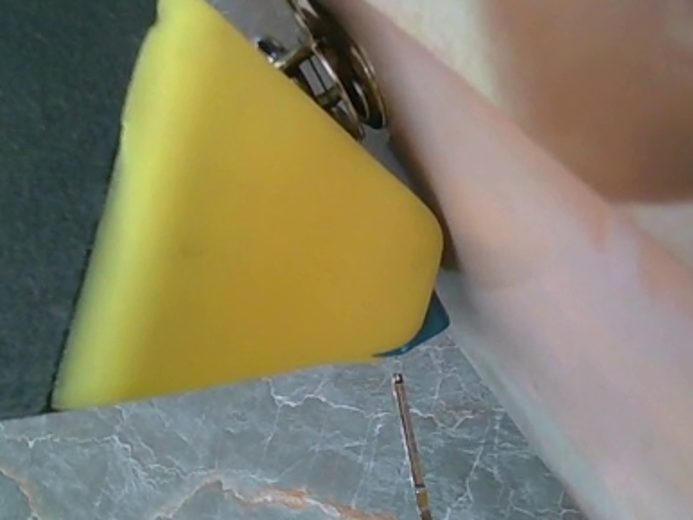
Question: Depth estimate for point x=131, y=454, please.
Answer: around 10.0 inches

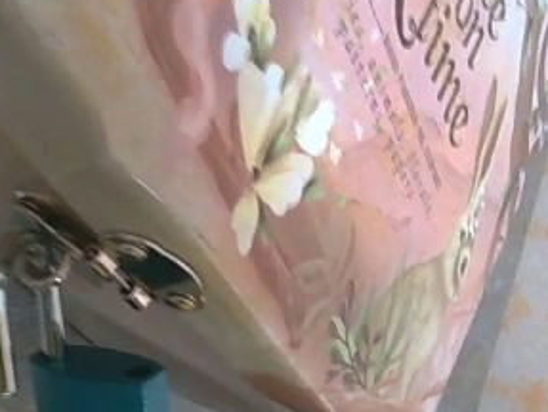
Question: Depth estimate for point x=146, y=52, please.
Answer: around 3.4 inches

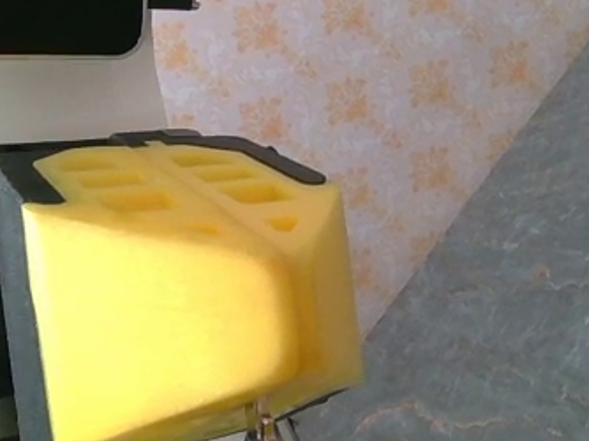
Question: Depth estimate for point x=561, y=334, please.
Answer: around 20.2 inches

